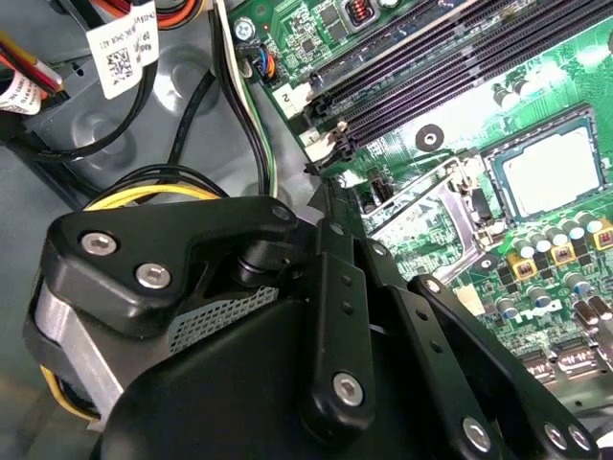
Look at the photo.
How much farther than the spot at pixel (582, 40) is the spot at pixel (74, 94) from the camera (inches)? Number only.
1.0

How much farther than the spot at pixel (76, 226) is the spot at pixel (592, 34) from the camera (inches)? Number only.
2.5

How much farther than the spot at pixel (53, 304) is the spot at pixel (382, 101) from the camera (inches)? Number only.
3.1

